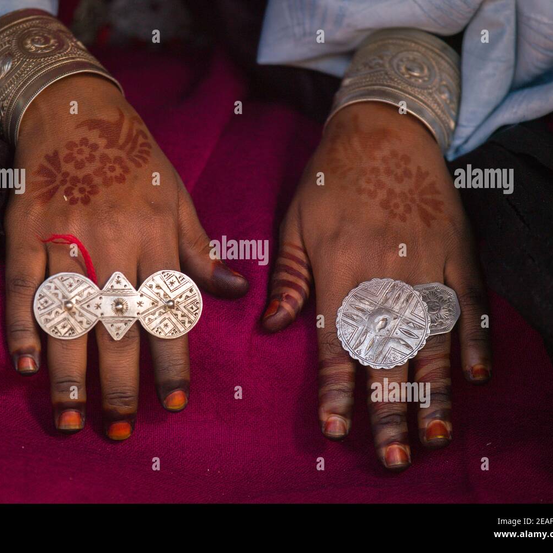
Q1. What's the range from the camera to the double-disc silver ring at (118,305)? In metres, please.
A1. About 0.435 metres.

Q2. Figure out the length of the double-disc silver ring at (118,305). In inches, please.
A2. About 3.1 inches.

